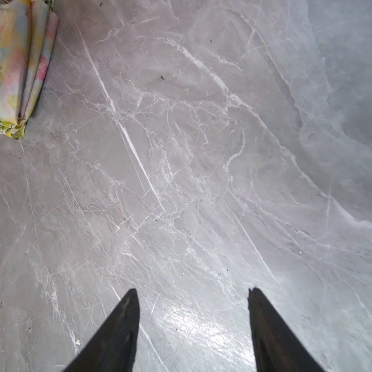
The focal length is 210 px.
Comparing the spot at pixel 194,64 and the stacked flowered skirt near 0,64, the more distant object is the stacked flowered skirt near 0,64.
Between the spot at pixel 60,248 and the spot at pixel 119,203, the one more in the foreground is the spot at pixel 119,203.
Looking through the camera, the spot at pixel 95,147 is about 303 millimeters away.
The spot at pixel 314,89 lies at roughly 181 millimeters from the camera.
